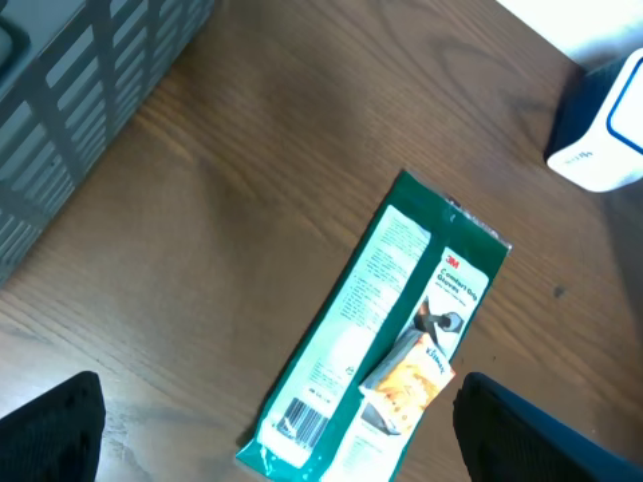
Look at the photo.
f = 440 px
Prompt: After a left-right mirror of this image, would the package at (429, 255) sit in the right or left half?
A: right
B: left
Response: B

Prompt: Passing an item from the spot of the package at (429, 255) to the spot of the barcode at (300, 427), which image direction does it move: right or left?
A: right
B: left
Response: B

